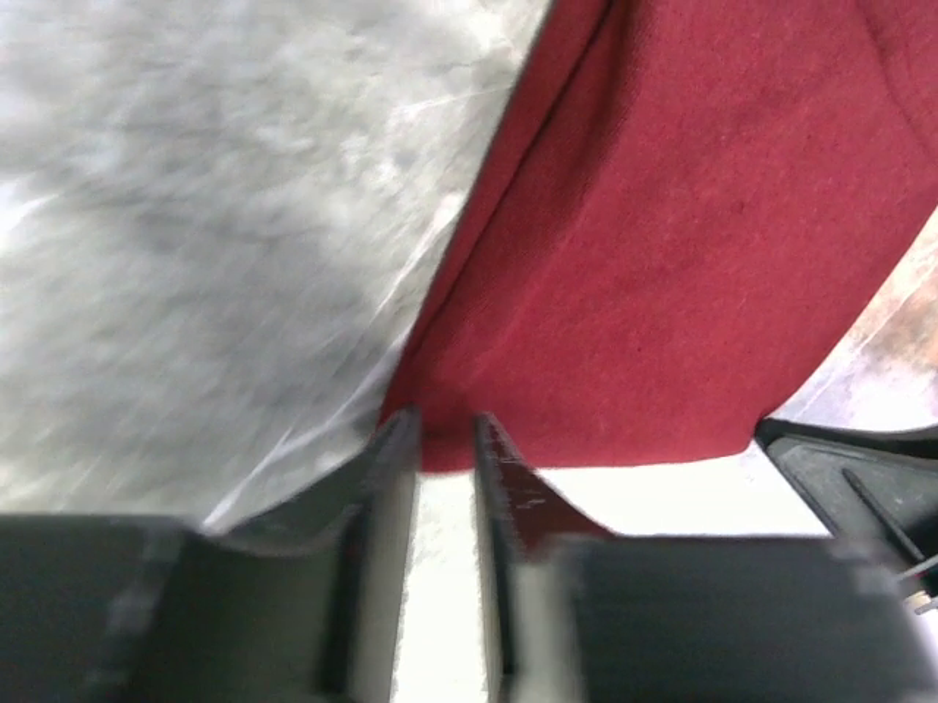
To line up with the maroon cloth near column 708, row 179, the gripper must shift right.
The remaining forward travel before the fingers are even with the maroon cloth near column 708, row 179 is 0.072 m.
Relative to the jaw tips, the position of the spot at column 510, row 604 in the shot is lower.
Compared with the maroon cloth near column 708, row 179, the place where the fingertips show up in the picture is lower.
